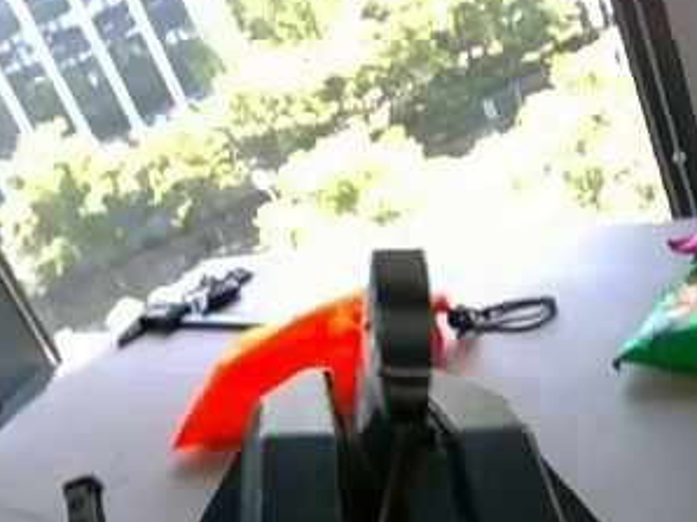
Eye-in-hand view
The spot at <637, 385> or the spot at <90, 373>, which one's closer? the spot at <637, 385>
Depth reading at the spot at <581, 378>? ~56.1 cm
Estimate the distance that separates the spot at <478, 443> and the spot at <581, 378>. ~50.2 cm
